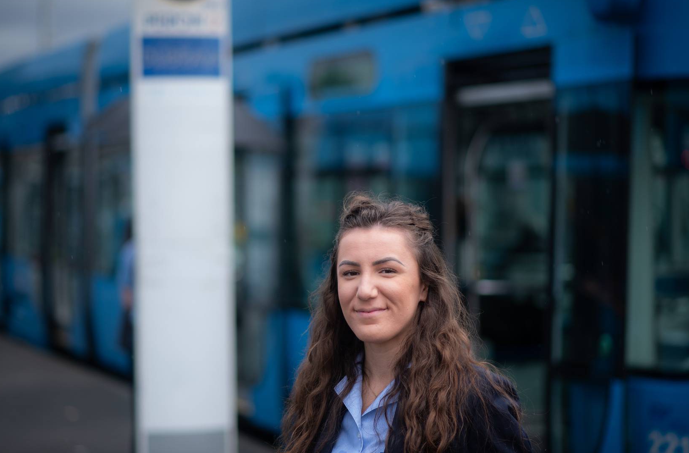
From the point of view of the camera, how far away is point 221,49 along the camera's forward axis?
13.5ft

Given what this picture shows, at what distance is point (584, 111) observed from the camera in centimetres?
417

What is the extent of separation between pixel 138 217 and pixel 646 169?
7.57 ft

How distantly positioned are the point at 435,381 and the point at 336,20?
14.1 feet

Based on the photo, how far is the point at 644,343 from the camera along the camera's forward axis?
13.1ft

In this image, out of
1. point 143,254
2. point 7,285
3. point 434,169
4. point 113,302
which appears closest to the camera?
point 143,254

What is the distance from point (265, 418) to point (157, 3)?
11.6 feet

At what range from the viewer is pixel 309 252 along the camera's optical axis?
20.5 feet

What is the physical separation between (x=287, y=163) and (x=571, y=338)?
2.93 metres

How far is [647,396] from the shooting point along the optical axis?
12.8ft

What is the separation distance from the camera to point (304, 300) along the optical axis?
6.26 meters

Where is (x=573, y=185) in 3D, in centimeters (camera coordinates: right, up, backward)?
(109, 19, -422)

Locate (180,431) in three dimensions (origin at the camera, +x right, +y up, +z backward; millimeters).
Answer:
(-750, -935, -4011)

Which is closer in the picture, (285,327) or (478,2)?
(478,2)

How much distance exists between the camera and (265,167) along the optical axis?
671cm

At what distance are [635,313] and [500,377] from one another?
2.21 m

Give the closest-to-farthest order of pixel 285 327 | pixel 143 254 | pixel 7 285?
pixel 143 254, pixel 285 327, pixel 7 285

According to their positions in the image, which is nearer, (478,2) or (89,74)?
(478,2)

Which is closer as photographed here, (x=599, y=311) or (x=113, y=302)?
(x=599, y=311)

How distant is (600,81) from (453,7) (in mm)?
1137

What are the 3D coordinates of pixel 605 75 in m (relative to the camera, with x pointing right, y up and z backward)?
(1.20, 0.69, -4.08)

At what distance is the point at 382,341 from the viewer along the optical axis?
6.86ft

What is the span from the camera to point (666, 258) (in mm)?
3939
